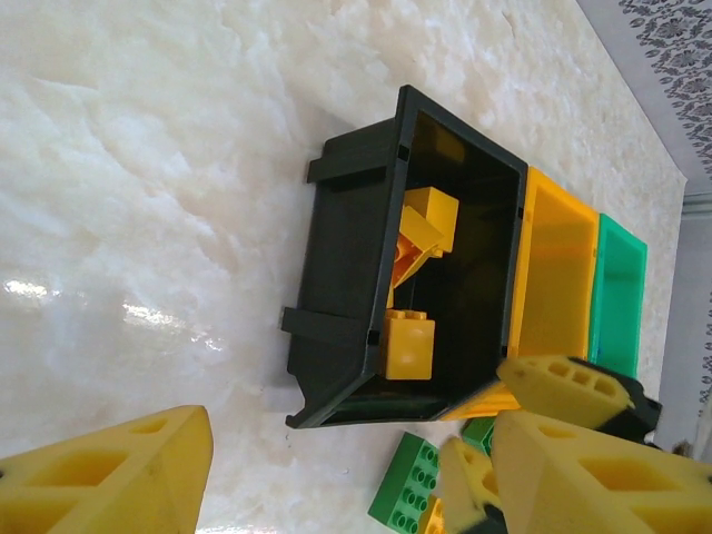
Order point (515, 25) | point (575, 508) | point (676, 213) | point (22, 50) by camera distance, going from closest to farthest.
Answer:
point (575, 508) < point (22, 50) < point (515, 25) < point (676, 213)

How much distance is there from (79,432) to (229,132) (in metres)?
0.16

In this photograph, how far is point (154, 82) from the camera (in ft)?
0.70

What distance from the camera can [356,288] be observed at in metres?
0.22

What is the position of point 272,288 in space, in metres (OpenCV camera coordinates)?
(-0.045, 0.011, 0.257)

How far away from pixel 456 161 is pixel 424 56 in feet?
0.38

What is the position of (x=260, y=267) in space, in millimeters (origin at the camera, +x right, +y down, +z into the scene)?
(-50, -2, 252)

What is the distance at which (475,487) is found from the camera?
18.1cm

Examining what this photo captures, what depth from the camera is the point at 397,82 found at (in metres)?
0.32

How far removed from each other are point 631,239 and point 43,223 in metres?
0.45

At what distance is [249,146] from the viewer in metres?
0.25

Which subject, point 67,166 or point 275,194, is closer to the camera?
point 67,166

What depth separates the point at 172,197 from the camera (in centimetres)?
22.0

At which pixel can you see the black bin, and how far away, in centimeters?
[345,256], 23.4 centimeters

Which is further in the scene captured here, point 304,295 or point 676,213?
point 676,213

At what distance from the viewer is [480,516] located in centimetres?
17.2

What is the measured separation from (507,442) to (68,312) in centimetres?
18.9

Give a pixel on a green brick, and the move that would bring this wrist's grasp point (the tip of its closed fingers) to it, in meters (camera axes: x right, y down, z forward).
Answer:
[409, 484], offset (0.043, 0.118, 0.216)

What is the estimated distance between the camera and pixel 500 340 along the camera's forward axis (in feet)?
0.89
